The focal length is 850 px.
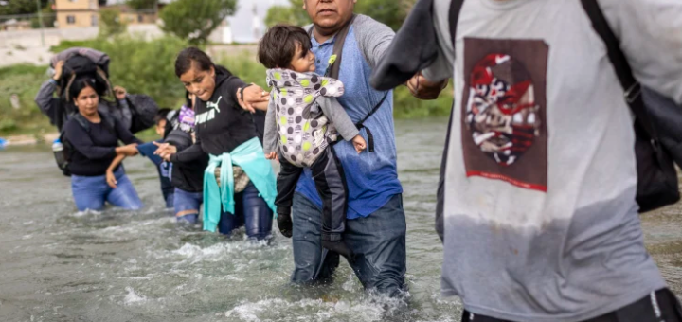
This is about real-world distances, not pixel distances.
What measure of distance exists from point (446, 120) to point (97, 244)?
64.0ft

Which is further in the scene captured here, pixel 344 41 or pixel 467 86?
pixel 344 41

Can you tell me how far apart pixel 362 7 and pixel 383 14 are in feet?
4.04

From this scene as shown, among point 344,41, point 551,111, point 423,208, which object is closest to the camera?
point 551,111

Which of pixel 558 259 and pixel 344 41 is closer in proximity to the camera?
pixel 558 259

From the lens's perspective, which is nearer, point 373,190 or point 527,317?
point 527,317

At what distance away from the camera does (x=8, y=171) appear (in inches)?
657

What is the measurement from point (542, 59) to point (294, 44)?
229cm

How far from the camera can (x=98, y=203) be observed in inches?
403

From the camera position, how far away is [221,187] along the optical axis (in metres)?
7.38

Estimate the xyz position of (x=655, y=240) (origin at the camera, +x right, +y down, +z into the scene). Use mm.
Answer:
(2671, 673, 7227)

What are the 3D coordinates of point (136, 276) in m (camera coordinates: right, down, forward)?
(-1.69, 0.95, 7.02)

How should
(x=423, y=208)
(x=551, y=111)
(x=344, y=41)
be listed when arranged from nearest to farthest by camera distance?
(x=551, y=111) < (x=344, y=41) < (x=423, y=208)

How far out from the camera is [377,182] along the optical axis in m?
4.90

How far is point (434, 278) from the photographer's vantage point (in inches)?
250

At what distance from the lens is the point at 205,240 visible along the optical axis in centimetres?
833

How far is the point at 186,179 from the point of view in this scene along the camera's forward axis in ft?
26.9

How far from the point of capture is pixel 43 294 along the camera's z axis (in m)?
6.66

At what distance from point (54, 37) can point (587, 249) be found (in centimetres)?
5335

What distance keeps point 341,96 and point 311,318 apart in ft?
4.71

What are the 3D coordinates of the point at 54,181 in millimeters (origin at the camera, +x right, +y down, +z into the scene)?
(-4965, 353, 14719)

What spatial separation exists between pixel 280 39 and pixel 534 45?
2.31 m

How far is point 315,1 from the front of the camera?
4.81 metres
